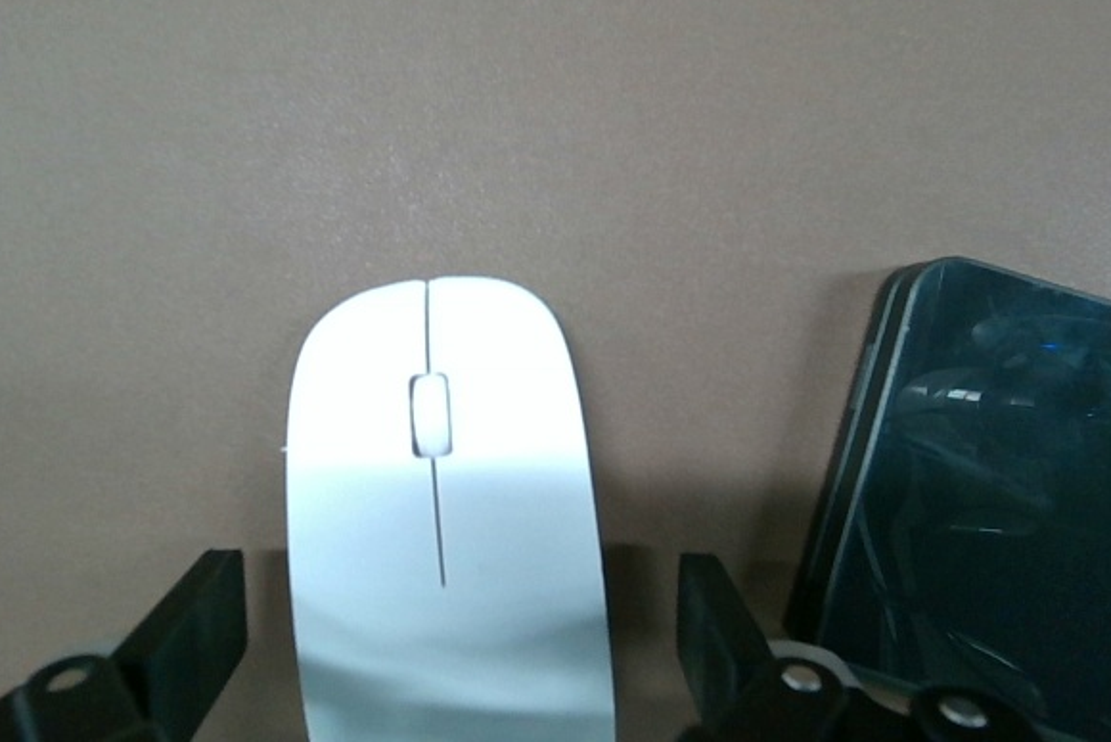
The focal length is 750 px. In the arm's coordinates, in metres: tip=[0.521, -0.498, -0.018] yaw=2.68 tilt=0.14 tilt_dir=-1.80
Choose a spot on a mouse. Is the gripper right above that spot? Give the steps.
Mouse: at (447, 545)
Where the gripper would land: (463, 571)
Offset right in the image ≈ 0.001 m
Offset up in the image ≈ 0.015 m
Image right, in the arm's axes = (cos(yaw), sin(yaw)) = (cos(2.68), sin(2.68)) = (-0.895, 0.445)
Image up, in the arm's axes = (-sin(yaw), cos(yaw)) = (-0.445, -0.895)
Move = offset right × image right + offset up × image up = 0.001 × (-0.895, 0.445) + 0.015 × (-0.445, -0.895) = (-0.008, -0.013) m
Target = tip + move = (0.521, -0.498) + (-0.008, -0.013) = (0.513, -0.511) m
Distance to move = √((-0.008)² + (-0.013)²) = 0.015 m
Lined up (within 0.02 m)? 0.015 < 0.02, so yes
